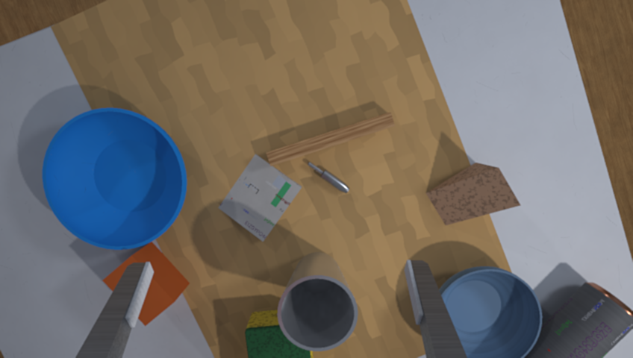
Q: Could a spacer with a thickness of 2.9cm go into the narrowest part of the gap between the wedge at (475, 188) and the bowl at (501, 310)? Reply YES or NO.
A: YES
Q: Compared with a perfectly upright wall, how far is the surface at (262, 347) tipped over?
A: ~90 degrees
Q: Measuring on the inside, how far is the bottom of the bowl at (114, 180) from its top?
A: ~3.2cm
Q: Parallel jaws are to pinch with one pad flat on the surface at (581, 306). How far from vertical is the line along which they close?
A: ~71 degrees
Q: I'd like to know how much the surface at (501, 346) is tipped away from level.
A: ~53 degrees
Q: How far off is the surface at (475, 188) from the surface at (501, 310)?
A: ~14.3cm
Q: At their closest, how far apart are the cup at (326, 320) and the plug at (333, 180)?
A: ~6.6cm
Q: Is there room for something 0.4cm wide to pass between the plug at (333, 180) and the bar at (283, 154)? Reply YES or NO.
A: YES
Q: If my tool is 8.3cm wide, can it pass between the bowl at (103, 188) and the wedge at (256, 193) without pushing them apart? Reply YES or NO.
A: NO
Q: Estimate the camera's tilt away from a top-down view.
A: ~7 degrees
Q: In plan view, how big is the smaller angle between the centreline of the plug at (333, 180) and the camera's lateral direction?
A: ~35 degrees
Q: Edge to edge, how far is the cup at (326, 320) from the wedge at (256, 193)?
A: ~4.2cm
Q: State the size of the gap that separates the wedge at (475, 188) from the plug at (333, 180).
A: ~7.8cm
